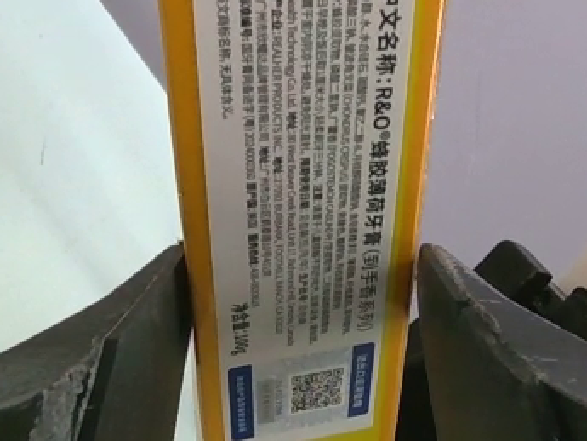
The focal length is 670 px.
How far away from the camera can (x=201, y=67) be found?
4.17 inches

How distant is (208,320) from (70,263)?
414mm

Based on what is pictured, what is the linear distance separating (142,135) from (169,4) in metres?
0.62

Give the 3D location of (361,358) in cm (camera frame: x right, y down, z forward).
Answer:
(1.5, 3.1, 15.2)

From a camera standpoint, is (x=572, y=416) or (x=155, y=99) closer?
(x=572, y=416)

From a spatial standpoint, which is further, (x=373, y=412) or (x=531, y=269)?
(x=531, y=269)

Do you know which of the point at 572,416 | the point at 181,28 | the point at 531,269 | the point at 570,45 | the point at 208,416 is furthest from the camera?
the point at 570,45

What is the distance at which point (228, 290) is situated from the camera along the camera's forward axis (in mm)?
133

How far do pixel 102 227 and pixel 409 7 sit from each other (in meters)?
0.50

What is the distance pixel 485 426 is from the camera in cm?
9.2

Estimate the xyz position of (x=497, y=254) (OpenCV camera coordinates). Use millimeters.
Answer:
(74, 12, 236)

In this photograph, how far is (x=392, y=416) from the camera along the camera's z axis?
165 millimetres

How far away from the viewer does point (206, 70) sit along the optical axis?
4.19 inches

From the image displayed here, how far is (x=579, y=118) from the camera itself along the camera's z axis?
76.5cm

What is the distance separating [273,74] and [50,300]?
425mm

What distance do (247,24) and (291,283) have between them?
0.06 m

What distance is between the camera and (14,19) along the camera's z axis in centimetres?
61.0

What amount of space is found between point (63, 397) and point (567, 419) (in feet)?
0.17

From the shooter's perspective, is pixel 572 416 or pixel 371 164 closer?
pixel 572 416

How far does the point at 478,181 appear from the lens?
2.690ft

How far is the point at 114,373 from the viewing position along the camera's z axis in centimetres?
9.2

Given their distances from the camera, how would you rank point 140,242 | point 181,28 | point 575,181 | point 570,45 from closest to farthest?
point 181,28 → point 140,242 → point 570,45 → point 575,181

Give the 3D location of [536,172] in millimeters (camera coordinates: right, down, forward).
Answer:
(301, -61, 801)
